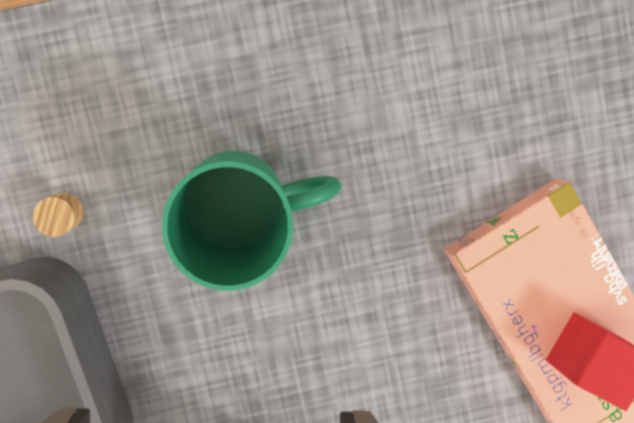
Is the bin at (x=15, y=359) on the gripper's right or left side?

left

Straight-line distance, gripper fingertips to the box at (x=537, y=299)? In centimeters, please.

37.7

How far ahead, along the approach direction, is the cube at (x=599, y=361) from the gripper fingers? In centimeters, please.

26.8

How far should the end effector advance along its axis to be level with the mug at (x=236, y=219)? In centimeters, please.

31.3

